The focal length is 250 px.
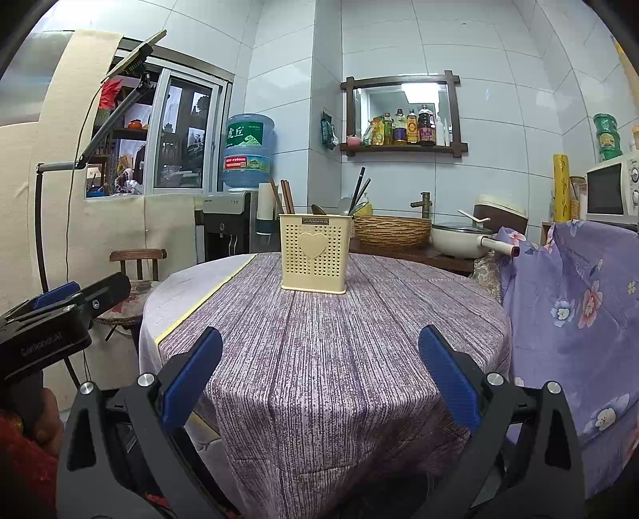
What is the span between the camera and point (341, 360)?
10.36 inches

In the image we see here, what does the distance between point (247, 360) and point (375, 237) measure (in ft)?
2.918

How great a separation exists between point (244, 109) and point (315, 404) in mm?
1640

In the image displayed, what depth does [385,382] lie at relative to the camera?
0.724ft

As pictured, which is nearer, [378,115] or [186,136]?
[186,136]

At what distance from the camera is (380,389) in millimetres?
209

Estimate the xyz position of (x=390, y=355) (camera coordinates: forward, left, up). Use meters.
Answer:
(0.271, -0.085, -0.118)

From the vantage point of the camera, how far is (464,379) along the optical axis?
0.070m

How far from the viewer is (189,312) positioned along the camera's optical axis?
359 millimetres

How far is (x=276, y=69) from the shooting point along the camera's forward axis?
45.98 inches

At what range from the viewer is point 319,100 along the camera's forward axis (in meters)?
1.177

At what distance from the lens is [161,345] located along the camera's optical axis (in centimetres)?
25.4

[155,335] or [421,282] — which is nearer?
[155,335]

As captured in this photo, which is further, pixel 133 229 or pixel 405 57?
pixel 405 57

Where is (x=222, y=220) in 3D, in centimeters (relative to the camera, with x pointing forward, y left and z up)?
(111.8, 47.5, 18.0)

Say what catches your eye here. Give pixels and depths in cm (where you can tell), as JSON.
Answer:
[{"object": "water dispenser", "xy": [236, 223]}, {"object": "cream utensil holder", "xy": [314, 252], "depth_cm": 48.0}, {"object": "flowered cloth", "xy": [578, 303]}, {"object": "lidded white pan", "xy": [459, 239], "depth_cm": 84.1}, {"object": "round tabletop", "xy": [331, 351], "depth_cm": 28.1}, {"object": "woven basket", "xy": [391, 231], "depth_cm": 101.2}]

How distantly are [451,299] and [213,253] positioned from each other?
45.00 inches

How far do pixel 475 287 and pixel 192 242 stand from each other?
1252mm
